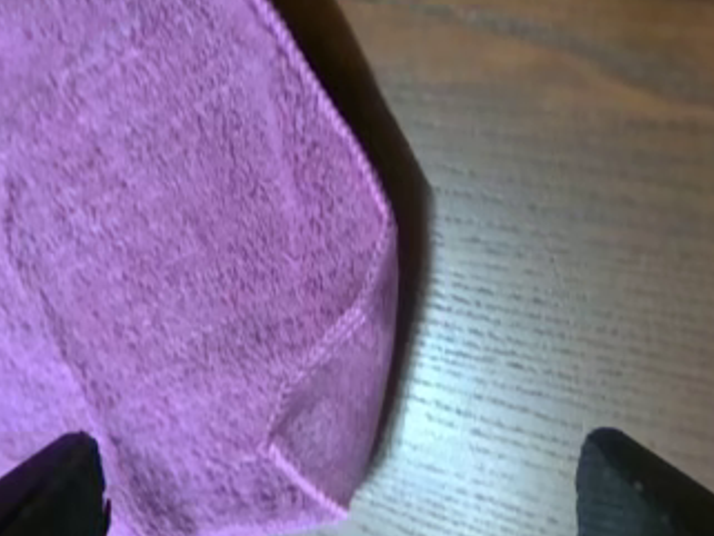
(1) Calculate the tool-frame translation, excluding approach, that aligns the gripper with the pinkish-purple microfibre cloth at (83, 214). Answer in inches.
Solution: The sideways and vertical offset from the gripper's axis to the pinkish-purple microfibre cloth at (83, 214) is 3.3 in to the left and 1.0 in down.
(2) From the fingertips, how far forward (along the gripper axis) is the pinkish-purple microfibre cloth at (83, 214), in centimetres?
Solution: Depth-wise, along the approach, the pinkish-purple microfibre cloth at (83, 214) lies in front of the fingers by 14.6 cm.
